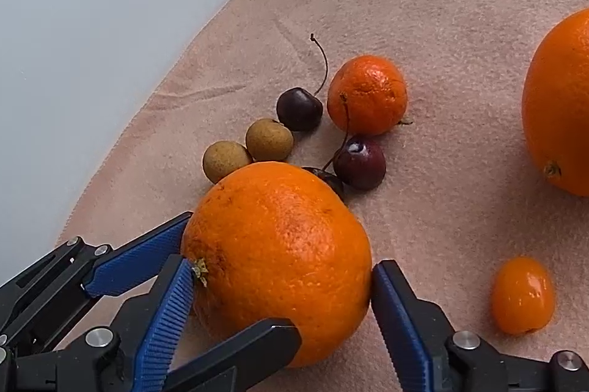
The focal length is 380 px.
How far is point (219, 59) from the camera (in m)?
0.291
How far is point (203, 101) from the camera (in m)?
0.276
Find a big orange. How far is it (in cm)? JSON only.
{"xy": [274, 245], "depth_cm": 10.7}
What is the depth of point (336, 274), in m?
0.108
